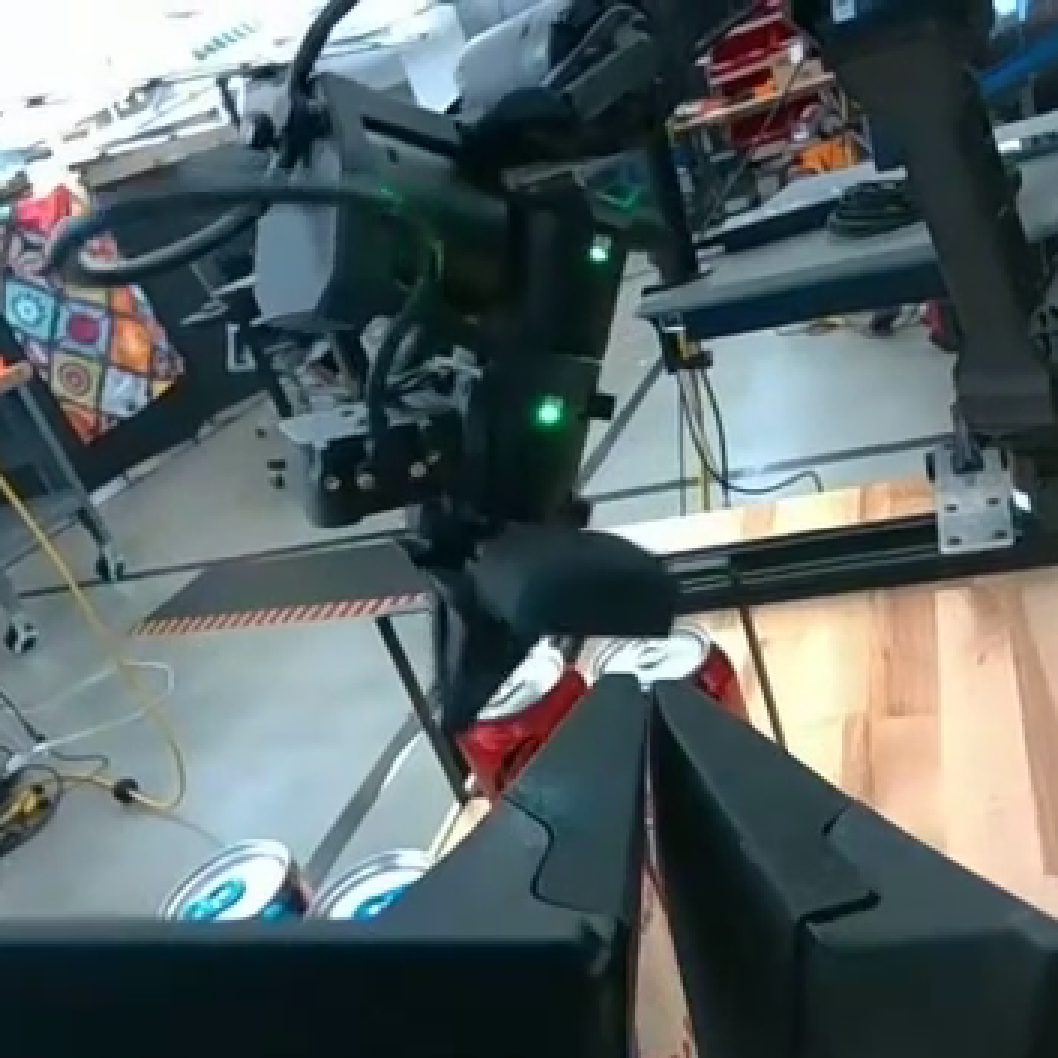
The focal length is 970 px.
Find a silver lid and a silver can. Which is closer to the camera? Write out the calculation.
Silver lid: at (505, 705), depth ~ 42.7 cm
Silver can: at (373, 870), depth ~ 34.1 cm
Depths: 34.1 < 42.7
Closer: silver can
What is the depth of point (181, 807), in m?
2.48
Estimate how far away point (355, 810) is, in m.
2.21
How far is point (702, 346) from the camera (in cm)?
123.5
